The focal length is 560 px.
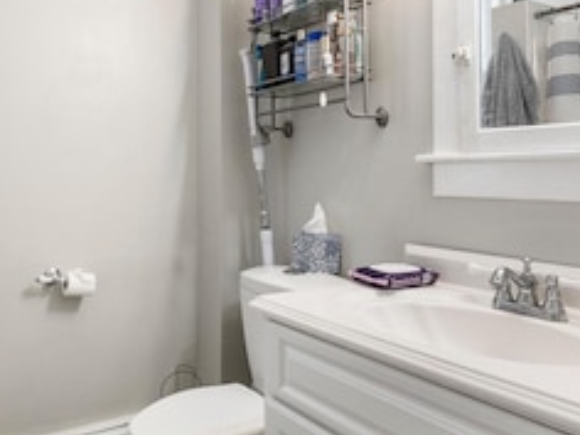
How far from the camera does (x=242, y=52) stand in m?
1.96

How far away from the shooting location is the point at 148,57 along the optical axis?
6.51 ft

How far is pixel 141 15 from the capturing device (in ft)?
6.40

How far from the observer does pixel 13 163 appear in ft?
5.63

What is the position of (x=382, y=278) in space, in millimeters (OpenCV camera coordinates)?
(202, 142, 1468)

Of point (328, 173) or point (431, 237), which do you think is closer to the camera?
point (431, 237)

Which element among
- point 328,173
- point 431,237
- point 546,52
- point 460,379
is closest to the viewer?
point 460,379

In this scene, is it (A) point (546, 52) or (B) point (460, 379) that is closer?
(B) point (460, 379)

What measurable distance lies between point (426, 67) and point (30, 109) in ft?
4.07

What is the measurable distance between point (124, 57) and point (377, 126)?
0.93 metres

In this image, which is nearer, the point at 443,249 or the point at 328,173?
the point at 443,249

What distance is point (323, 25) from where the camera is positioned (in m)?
1.74

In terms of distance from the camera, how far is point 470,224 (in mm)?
1509

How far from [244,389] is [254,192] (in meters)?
0.72

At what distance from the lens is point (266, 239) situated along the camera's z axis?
1973 mm

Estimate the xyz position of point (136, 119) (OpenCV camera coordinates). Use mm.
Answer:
(-586, -372, 1976)

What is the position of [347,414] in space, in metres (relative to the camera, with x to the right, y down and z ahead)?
(0.09, 0.35, 1.10)

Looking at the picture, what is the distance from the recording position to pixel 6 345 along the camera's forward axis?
176cm

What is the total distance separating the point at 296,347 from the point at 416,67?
0.85 metres

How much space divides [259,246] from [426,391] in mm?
1224

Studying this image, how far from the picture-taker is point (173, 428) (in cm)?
145

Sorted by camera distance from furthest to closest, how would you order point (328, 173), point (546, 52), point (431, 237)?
point (328, 173) → point (431, 237) → point (546, 52)

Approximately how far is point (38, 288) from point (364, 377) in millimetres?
1248
